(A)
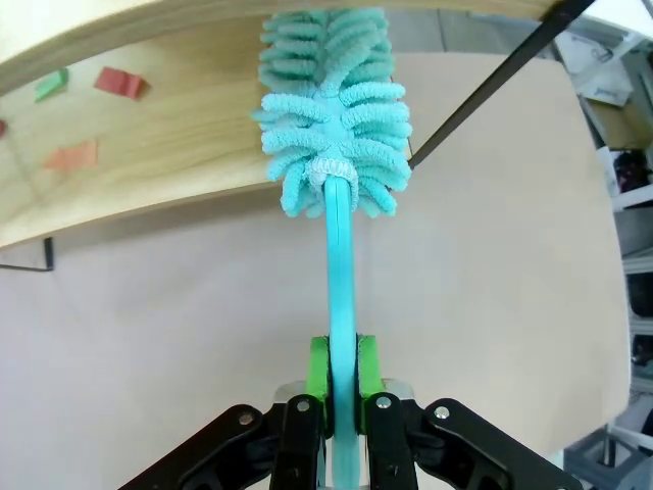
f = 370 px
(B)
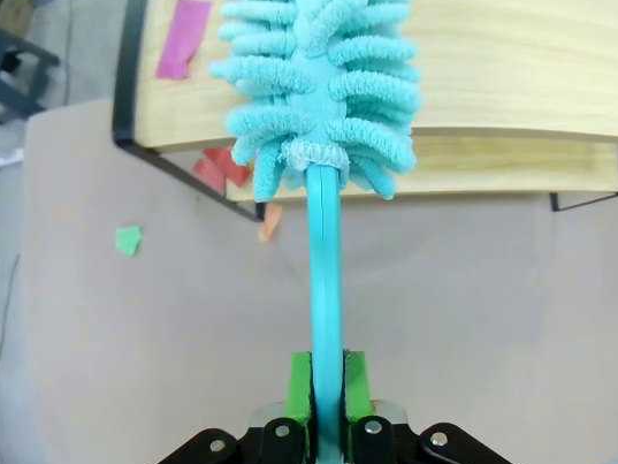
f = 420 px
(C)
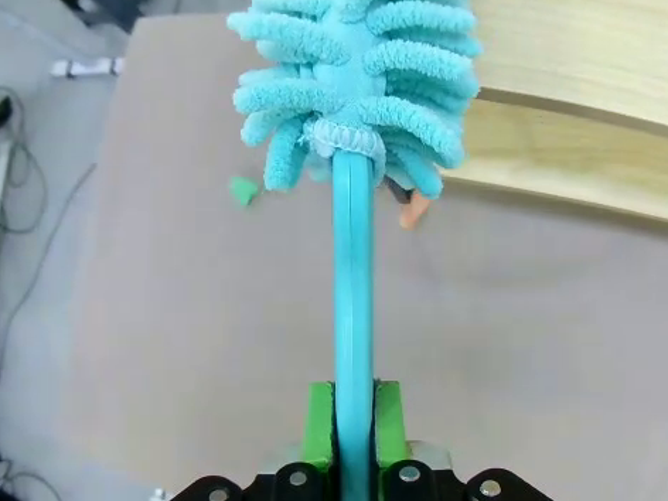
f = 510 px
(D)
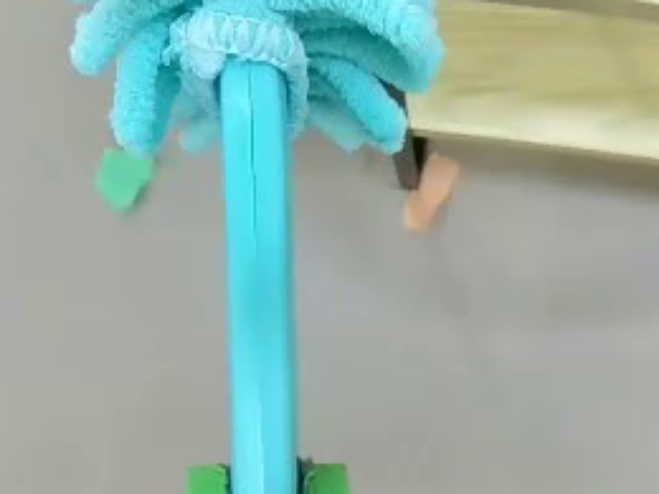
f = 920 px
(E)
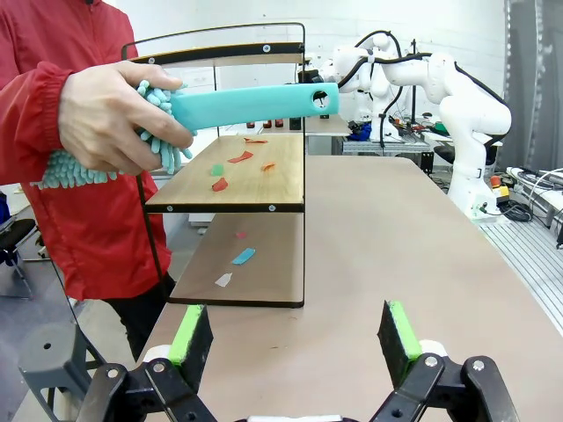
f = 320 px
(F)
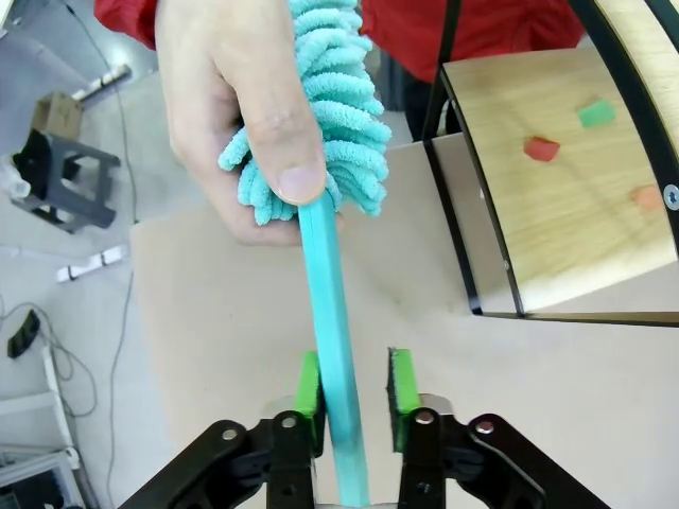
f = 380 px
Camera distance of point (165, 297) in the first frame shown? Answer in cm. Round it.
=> Roughly 38 cm.
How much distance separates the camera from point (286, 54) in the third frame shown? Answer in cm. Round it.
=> Roughly 13 cm.
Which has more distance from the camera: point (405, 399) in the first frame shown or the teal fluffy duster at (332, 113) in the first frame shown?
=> The teal fluffy duster at (332, 113) in the first frame shown.
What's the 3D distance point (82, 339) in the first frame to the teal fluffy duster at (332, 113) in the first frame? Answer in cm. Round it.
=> Roughly 41 cm.
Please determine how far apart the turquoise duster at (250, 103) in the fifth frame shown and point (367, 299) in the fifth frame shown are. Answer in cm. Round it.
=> Roughly 34 cm.
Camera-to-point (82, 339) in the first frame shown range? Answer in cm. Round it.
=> Roughly 36 cm.
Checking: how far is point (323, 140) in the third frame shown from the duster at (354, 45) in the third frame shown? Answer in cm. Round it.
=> Roughly 3 cm.
